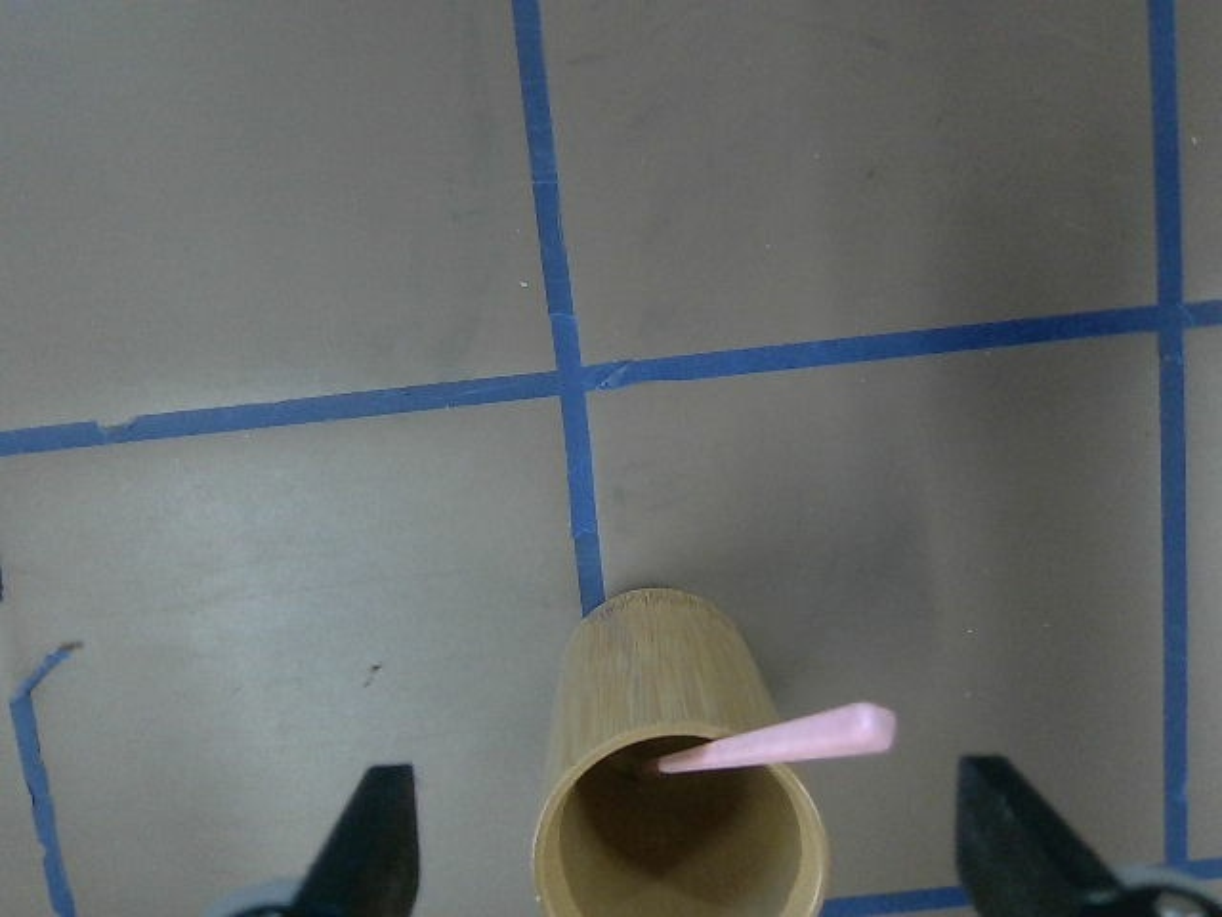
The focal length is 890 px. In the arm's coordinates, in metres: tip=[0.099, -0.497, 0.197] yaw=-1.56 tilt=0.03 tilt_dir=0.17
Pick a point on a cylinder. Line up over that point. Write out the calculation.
Cylinder: pixel (659, 677)
Going straight down, the gripper lands at: (648, 560)
Error right in the picture ~ 0.001 m
Error up in the picture ~ -0.018 m
Picture right, in the arm's axes = (cos(yaw), sin(yaw)) = (cos(-1.56), sin(-1.56)) = (0.011, -1.000)
Picture up, in the arm's axes = (-sin(yaw), cos(yaw)) = (1.000, 0.011)
Move = error right * picture right + error up * picture up = 0.001 * (0.011, -1.000) + (-0.018) * (1.000, 0.011) = (-0.018, -0.001) m
Target = tip + move = (0.099, -0.497) + (-0.018, -0.001) = (0.081, -0.498) m
Distance to move = sqrt((-0.018)**2 + (-0.001)**2) = 0.018 m
Lined up before the move (within 0.02 m)? 0.018 < 0.02, so yes
